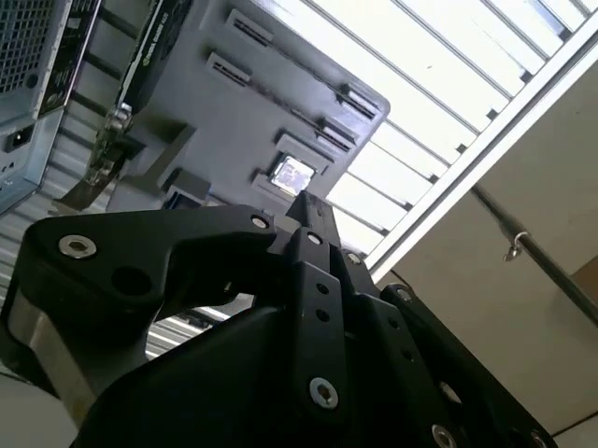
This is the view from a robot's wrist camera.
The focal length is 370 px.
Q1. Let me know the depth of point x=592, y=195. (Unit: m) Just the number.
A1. 1.299

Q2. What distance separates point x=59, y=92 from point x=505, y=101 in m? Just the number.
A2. 0.395

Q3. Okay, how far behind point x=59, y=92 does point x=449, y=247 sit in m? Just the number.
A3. 1.111

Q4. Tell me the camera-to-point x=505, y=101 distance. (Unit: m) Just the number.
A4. 0.342

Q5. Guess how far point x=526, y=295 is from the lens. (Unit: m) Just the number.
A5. 1.564

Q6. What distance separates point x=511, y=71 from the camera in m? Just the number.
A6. 0.328

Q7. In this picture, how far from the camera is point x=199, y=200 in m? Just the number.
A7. 0.344

